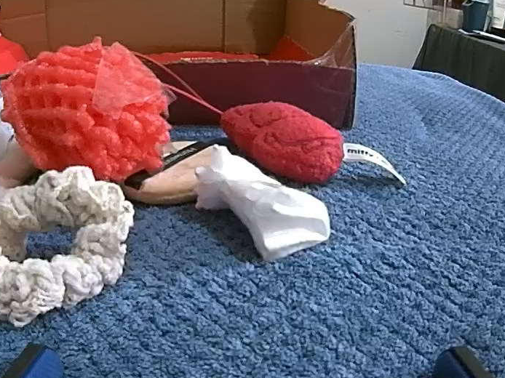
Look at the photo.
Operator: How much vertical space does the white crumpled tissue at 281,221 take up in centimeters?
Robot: roughly 2.0 centimeters
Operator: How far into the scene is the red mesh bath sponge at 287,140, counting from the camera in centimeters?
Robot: roughly 19.2 centimeters
